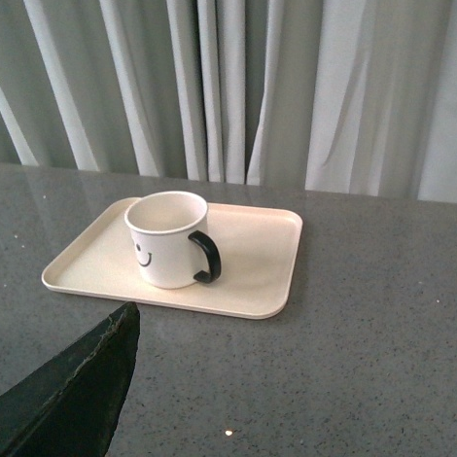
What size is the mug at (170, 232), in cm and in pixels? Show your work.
Real size ≈ 12.2 cm
Opposite edges: (161, 193), (183, 286)
Size in pixels = sqrt((183 - 161)^2 + (286 - 193)^2) = 96 px
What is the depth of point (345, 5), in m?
0.490
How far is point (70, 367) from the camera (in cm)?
7.3
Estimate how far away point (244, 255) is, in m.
0.523
